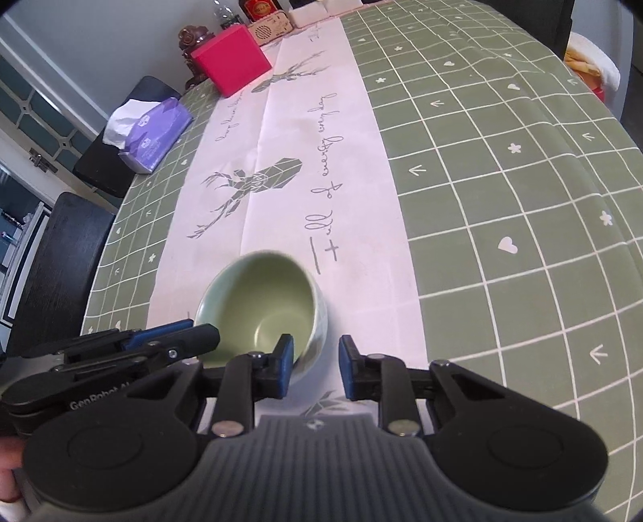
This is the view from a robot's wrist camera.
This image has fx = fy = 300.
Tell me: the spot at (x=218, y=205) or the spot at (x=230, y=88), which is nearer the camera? the spot at (x=218, y=205)
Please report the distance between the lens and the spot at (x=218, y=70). roughly 47.8cm
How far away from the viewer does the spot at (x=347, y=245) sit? roughly 24.7cm
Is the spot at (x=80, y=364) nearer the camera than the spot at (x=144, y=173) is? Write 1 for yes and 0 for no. 1
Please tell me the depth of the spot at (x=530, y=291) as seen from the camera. roughly 16.9cm
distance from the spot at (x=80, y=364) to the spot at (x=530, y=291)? roughly 27.6cm
